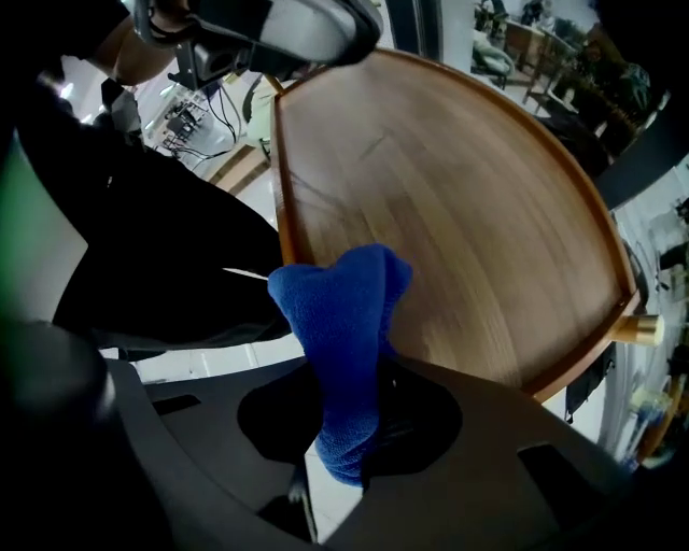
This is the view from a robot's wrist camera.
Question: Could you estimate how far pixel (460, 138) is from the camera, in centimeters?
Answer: 11 centimeters

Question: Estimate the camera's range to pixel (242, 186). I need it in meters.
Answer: 1.27 meters

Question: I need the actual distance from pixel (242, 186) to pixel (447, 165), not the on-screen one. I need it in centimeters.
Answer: 177 centimeters

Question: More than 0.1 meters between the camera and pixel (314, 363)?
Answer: No

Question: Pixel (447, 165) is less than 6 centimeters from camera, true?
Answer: No

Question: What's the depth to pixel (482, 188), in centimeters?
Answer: 10 centimeters

